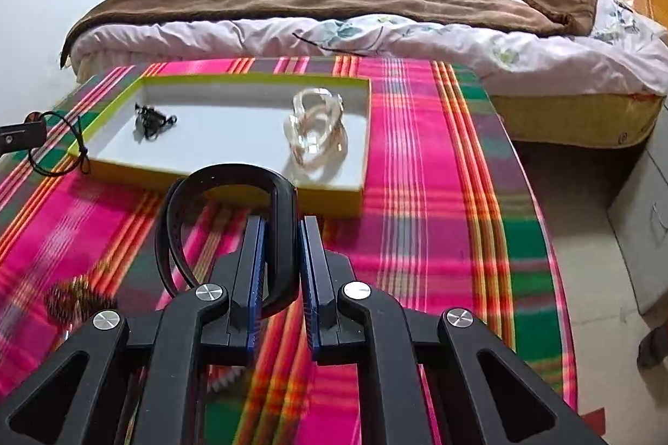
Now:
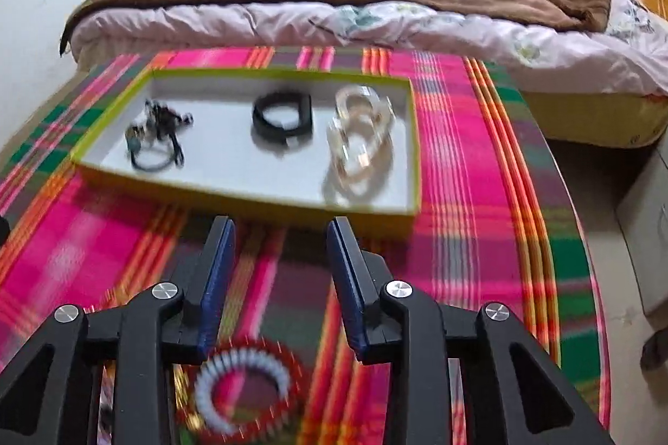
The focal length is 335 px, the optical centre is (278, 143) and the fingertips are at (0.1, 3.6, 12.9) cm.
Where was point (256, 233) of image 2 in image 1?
[224, 212]
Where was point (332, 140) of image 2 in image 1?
[288, 133]
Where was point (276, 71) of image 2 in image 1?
[254, 76]
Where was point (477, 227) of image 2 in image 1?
[428, 209]
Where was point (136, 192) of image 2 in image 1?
[125, 180]
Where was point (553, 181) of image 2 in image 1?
[512, 170]
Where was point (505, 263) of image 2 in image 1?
[454, 241]
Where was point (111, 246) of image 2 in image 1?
[99, 226]
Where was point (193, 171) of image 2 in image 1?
[174, 161]
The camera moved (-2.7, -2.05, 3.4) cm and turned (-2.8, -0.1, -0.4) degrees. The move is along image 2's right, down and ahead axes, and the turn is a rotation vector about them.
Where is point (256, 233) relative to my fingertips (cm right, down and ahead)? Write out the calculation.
Same point in image 1: (224, 212)
Lens distortion: small
With the camera's turn undone = (224, 212) rotated by (2.8, 0.1, 0.4) degrees = (225, 195)
Shift in y = 195 - 233 = -38 px
Pixels from centre = 195 - 143 = 52 px
Depth = (focal length · move down - pixels from centre · move ahead) / shift = (335 · (-2.05) - 52 · 3.4) / (-38) = (-686.75 - 176.8) / (-38) = -863.55 / (-38) = 22.7 cm
Right of the camera ≈ -1.6 cm
Down from the camera ≈ 6.3 cm
From the fingertips = (right, down, depth) - fingertips = (-1.6, 6.3, 22.7) - (0.1, 3.6, 12.9) = (-1.7, 2.7, 9.8) cm
Between the fingers? no
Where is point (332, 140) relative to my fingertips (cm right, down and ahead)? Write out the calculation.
Same point in image 1: (288, 133)
Lens distortion: small
With the camera's turn undone = (288, 133) rotated by (2.8, 0.1, 0.4) degrees = (289, 117)
Shift in x = 289 - 332 = -43 px
Pixels from centre = 289 - 278 = 11 px
Depth = (focal length · move right - pixels from centre · move ahead) / shift = (335 · (-2.7) - 11 · 3.4) / (-43) = (-904.5 - 37.4) / (-43) = -941.9 / (-43) = 21.9 cm
Right of the camera = (x - centre x) · depth / focal length = (332 - 278) · 21.9 / 335 = 3.5 cm
Down from the camera = (y - centre y) · depth / focal length = (140 - 143) · 21.9 / 335 = -0.2 cm
From the fingertips = (right, down, depth) - fingertips = (3.5, -0.2, 21.9) - (0.1, 3.6, 12.9) = (3.4, -3.8, 9.0) cm
Between the fingers? no
